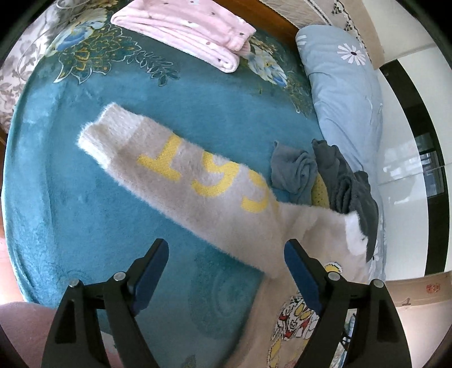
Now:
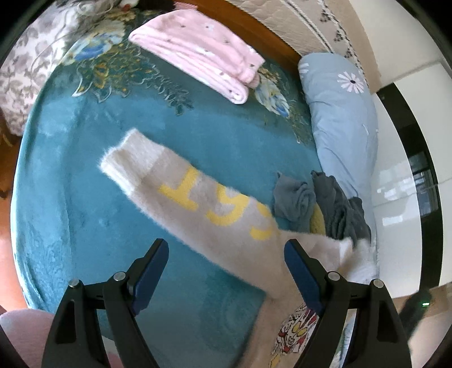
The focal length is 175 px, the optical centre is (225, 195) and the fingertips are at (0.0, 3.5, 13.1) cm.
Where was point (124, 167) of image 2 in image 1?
[100, 141]
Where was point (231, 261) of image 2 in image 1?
[221, 236]
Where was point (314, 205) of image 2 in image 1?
[315, 176]
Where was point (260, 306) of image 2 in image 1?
[257, 287]
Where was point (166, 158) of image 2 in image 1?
[145, 128]
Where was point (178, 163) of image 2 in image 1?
[159, 132]
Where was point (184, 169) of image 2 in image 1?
[166, 138]
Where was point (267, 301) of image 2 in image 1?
[264, 281]
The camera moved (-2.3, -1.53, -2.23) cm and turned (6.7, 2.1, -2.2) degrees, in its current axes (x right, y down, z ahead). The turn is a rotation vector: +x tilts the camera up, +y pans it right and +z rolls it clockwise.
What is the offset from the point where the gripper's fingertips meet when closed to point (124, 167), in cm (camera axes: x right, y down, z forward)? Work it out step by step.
In image 1: (100, 141)
Lens distortion: too large to triangulate
Depth ≈ 17.2 cm
Right of the camera ≈ -11.5 cm
Down from the camera ≈ -3.1 cm
From the fingertips = (right, down, depth) - fingertips = (-11.5, -3.1, 17.2) - (0.0, 3.5, 13.1) = (-11.5, -6.6, 4.1) cm
Would the fingertips close on that exact spot? no
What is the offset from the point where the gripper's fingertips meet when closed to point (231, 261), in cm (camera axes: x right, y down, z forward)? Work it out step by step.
In image 1: (221, 236)
Lens distortion: small
With the camera's turn undone = (221, 236) rotated by (-6.7, -2.1, 2.2) degrees = (212, 258)
Disparity in x = 212 - 231 = -19 px
Pixels from centre = 212 - 225 = -13 px
Depth = (focal length * move right - pixels from centre * move ahead) / disparity = (175 * (-2.3) - (-13) * (-2.23)) / (-19) = (-402.5 - 28.99) / (-19) = -431.49 / (-19) = 22.7 cm
Right of the camera ≈ 0.8 cm
Down from the camera ≈ 9.0 cm
From the fingertips = (right, down, depth) - fingertips = (0.8, 9.0, 22.7) - (0.0, 3.5, 13.1) = (0.8, 5.5, 9.6) cm
Would the fingertips close on that exact spot? no
